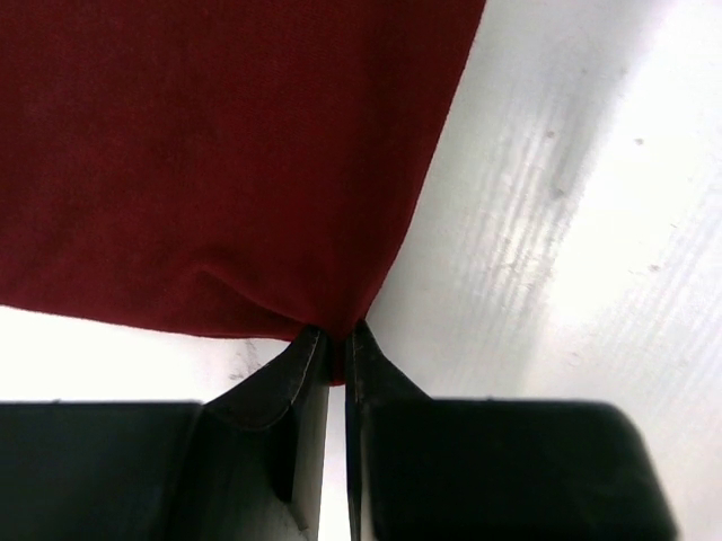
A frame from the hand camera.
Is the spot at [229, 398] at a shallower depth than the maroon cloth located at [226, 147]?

yes

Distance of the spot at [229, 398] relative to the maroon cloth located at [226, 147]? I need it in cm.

8.2 cm

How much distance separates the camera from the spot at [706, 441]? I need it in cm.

15.4 cm

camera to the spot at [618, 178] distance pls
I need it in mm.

129 mm

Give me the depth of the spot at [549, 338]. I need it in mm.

148 mm

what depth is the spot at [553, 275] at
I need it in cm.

14.1 cm

